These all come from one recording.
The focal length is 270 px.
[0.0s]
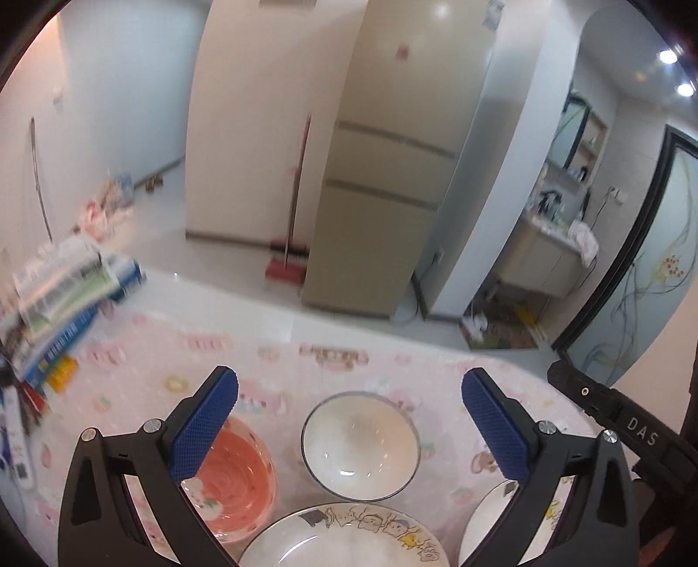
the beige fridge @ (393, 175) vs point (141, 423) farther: the beige fridge @ (393, 175)
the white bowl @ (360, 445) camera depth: 262 mm
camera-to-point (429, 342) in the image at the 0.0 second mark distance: 1471 mm
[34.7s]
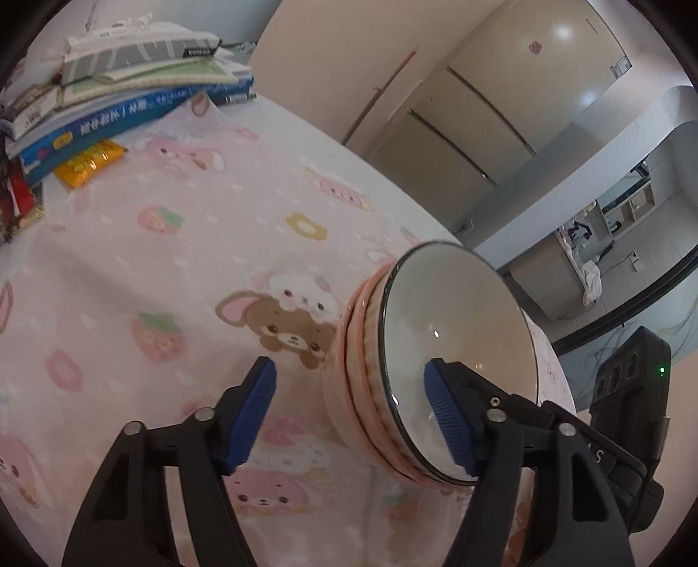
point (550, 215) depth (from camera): 1071 mm
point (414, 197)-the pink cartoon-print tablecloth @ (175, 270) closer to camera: the pink cartoon-print tablecloth @ (175, 270)
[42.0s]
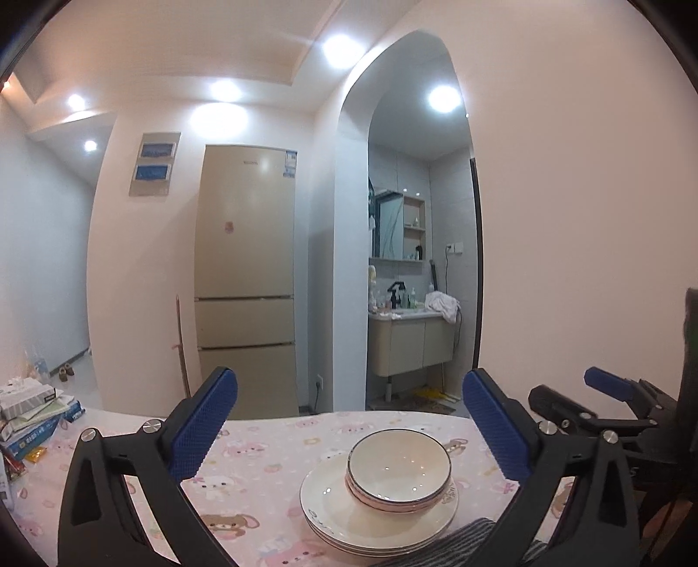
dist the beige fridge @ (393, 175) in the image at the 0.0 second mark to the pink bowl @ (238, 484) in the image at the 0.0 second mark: 1077 mm
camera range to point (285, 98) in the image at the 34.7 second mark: 1248 mm
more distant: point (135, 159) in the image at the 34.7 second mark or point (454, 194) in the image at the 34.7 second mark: point (454, 194) in the image at the 34.7 second mark
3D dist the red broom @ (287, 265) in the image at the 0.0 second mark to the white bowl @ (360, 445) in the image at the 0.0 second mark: 1385 mm
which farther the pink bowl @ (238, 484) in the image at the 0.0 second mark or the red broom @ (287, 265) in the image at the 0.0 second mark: the red broom
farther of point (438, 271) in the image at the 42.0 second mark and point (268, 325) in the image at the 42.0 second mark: point (438, 271) in the image at the 42.0 second mark
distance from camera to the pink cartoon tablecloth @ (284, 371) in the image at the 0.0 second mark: 331 mm
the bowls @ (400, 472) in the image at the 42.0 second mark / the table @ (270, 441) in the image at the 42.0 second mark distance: 304 mm
